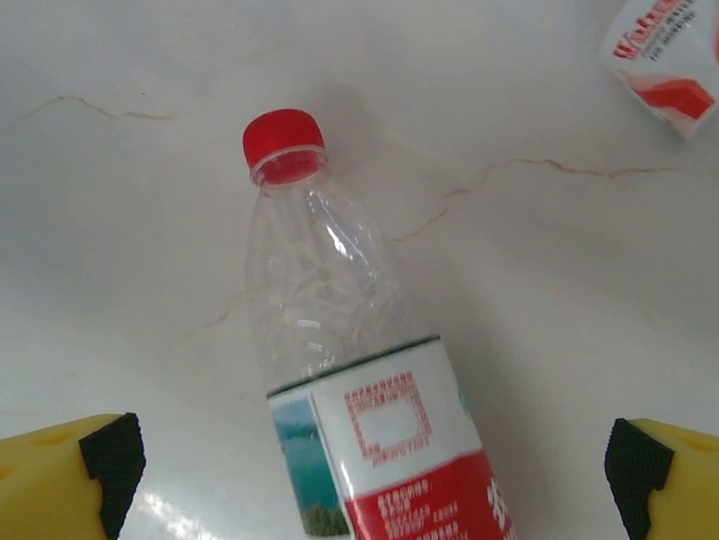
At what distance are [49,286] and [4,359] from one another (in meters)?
0.04

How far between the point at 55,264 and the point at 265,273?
0.12m

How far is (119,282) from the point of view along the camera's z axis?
9.25 inches

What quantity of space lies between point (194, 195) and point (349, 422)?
0.478 feet

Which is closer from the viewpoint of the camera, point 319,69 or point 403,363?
point 403,363

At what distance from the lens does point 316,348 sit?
0.506 ft

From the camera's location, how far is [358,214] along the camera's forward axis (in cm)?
21.3

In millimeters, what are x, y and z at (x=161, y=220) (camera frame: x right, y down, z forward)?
(-97, -24, 236)

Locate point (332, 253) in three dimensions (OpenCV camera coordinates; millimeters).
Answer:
(-10, -6, 181)

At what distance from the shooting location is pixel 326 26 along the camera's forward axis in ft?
0.77

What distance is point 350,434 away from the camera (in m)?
0.14

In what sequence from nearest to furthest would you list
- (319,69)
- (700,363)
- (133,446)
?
(133,446) < (700,363) < (319,69)

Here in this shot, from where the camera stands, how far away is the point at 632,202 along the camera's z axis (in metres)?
0.19

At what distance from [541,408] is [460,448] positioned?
57 mm

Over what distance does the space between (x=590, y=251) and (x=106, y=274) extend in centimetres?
22.4

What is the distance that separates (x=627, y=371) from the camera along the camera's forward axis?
182mm

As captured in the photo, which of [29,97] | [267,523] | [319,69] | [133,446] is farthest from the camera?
[29,97]

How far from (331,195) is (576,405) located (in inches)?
5.15

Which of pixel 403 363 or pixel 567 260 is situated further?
pixel 567 260

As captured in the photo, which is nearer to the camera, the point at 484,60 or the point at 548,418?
the point at 548,418

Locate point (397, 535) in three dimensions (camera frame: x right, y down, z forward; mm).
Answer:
(11, 75, 135)

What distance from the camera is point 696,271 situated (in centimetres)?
18.2

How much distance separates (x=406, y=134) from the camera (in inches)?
8.50
